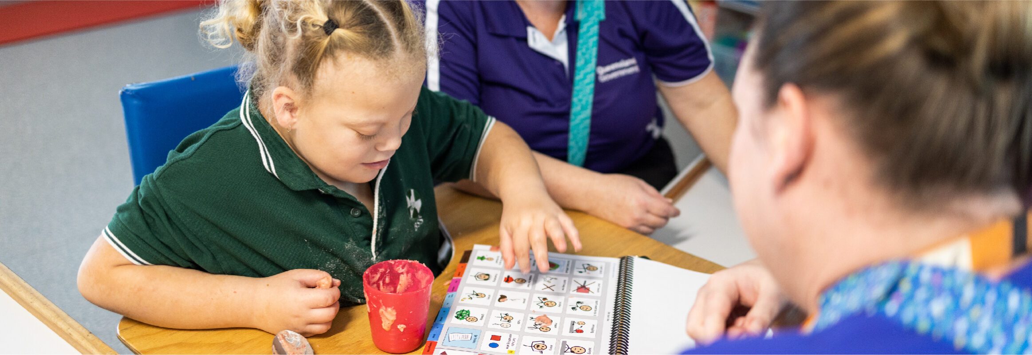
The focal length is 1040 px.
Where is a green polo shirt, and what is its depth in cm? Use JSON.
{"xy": [292, 205], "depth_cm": 117.6}
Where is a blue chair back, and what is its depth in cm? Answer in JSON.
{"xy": [173, 112], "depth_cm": 130.6}
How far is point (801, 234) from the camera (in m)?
0.79
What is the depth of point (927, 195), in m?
0.74
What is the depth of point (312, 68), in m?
1.09
